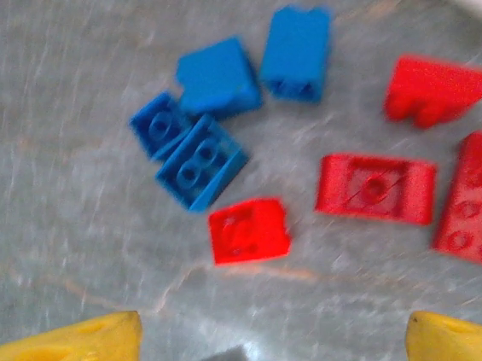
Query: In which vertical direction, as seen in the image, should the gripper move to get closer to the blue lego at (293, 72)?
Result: Up.
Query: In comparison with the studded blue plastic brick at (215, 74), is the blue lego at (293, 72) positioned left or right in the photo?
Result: Right.
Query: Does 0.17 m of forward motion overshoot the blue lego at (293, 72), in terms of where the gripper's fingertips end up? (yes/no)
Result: Yes.
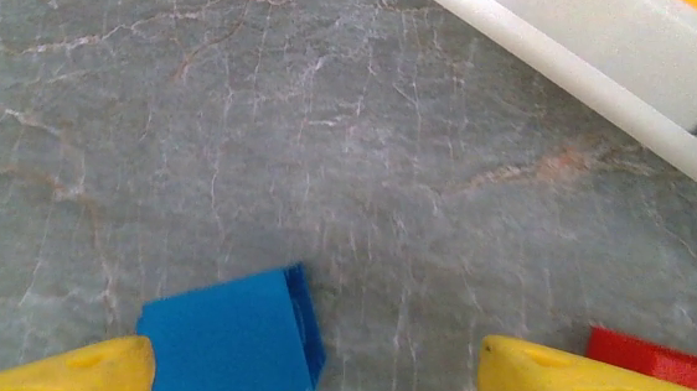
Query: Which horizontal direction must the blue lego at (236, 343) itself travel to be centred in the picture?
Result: Right.
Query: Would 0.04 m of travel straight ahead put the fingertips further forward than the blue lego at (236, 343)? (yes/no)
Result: Yes.
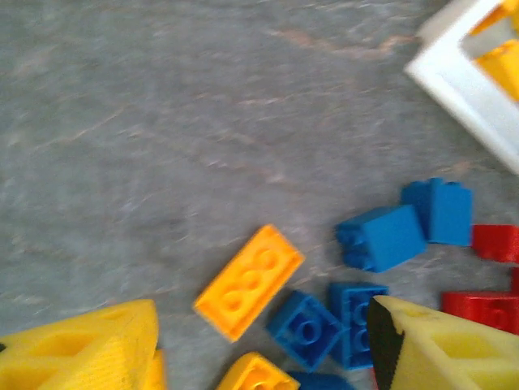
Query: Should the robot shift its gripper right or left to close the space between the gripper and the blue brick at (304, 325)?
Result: Right.
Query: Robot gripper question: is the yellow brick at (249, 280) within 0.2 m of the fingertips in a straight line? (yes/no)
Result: Yes.
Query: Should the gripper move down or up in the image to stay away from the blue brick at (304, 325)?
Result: Up.
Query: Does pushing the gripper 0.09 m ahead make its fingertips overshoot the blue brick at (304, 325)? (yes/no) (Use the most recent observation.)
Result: Yes.
